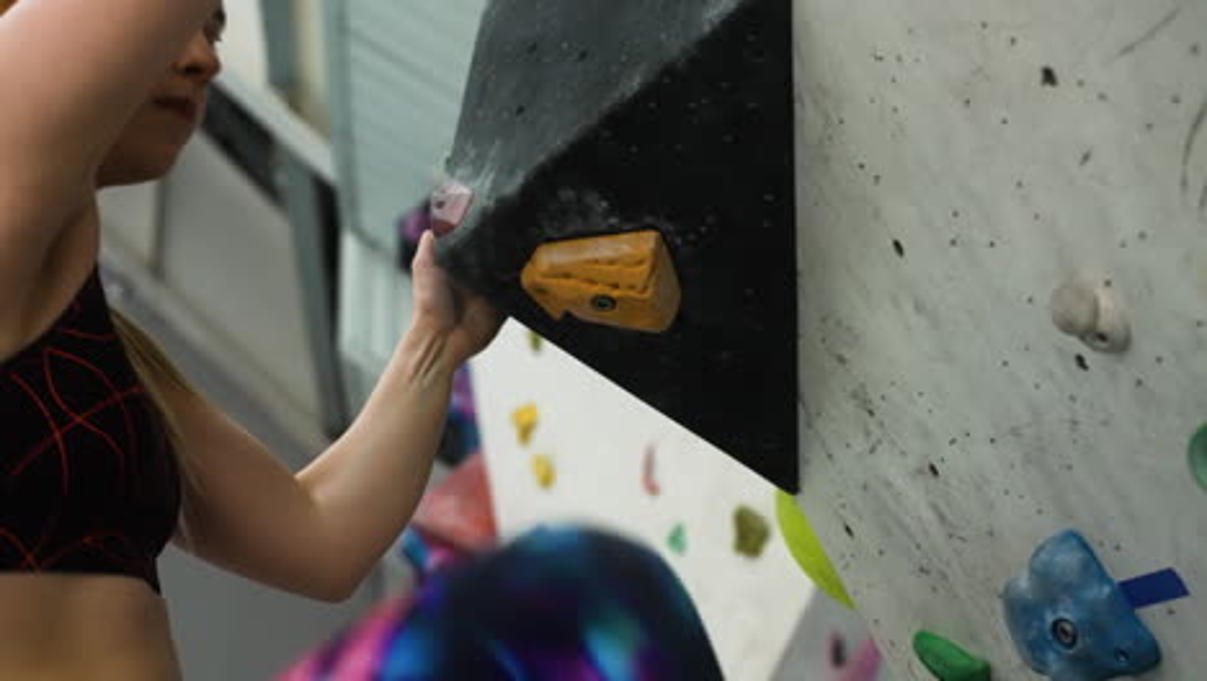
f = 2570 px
how far away is the orange climbing hold at [607, 279] from the camera in this shot
Give it in metres. Format: JSON
Answer:
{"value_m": 2.4}
